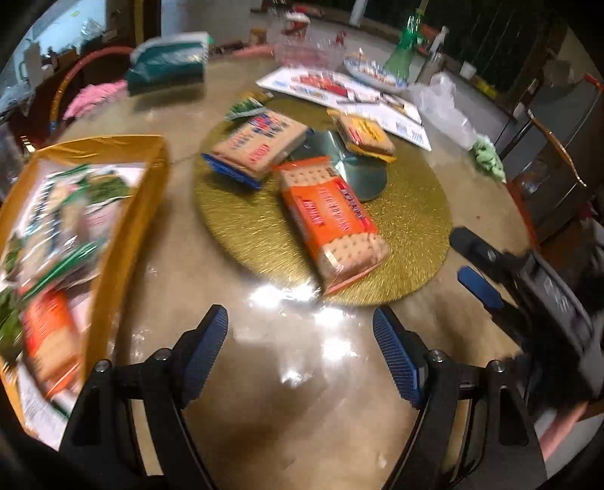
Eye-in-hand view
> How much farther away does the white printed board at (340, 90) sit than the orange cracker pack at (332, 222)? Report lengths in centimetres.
approx. 18.6 centimetres
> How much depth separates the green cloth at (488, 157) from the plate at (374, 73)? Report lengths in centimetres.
approx. 10.4 centimetres
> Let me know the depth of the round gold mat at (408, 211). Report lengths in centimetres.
approx. 24.7 centimetres
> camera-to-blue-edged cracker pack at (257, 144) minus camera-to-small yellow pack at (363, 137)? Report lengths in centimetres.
approx. -4.8 centimetres
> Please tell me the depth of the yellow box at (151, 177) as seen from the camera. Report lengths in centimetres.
approx. 14.7 centimetres
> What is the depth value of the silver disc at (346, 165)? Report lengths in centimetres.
approx. 25.4 centimetres
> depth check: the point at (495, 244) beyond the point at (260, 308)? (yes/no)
yes
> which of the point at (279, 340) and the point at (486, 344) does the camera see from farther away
the point at (486, 344)
